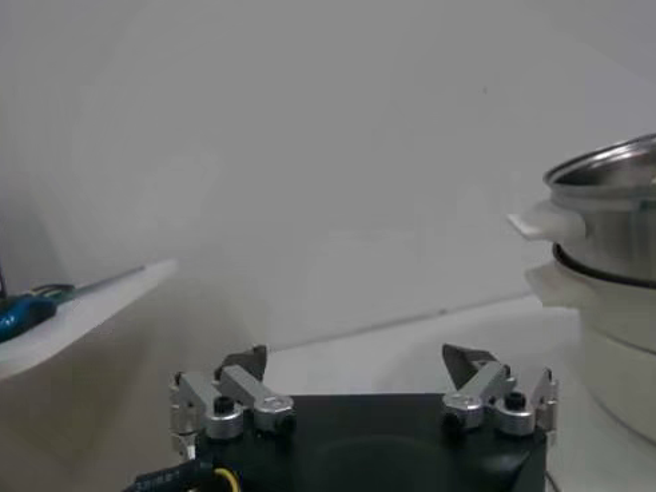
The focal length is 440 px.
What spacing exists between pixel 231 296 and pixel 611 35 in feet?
2.251

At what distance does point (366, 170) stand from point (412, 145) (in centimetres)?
7.8

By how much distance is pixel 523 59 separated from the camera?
61.7 cm

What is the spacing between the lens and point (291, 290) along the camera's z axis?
0.736 meters

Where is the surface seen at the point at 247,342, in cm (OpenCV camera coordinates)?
(-14.0, 16.9, 76.7)

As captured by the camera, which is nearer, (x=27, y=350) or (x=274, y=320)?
(x=27, y=350)

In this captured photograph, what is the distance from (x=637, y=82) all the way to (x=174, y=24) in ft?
2.218

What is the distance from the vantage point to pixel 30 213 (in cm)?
75.9

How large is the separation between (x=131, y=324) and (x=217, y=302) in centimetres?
16.8

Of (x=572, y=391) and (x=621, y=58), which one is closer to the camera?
(x=572, y=391)

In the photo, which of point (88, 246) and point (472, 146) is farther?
point (88, 246)

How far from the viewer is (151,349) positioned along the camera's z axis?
31.10 inches

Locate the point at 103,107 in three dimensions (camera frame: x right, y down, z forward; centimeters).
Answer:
(-35.9, -22.0, 70.3)

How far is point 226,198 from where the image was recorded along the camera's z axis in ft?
2.337

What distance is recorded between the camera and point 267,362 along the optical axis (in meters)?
0.718

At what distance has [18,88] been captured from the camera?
2.340 ft

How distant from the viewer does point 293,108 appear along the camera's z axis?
670 millimetres

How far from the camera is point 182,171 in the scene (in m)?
0.711

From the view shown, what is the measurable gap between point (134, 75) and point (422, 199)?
489mm

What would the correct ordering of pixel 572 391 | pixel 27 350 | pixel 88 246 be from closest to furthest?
pixel 27 350 → pixel 572 391 → pixel 88 246

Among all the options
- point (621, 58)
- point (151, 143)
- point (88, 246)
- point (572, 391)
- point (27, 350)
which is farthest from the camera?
point (88, 246)

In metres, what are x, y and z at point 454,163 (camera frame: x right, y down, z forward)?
(0.192, -0.124, 0.660)

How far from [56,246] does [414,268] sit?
24.32 inches
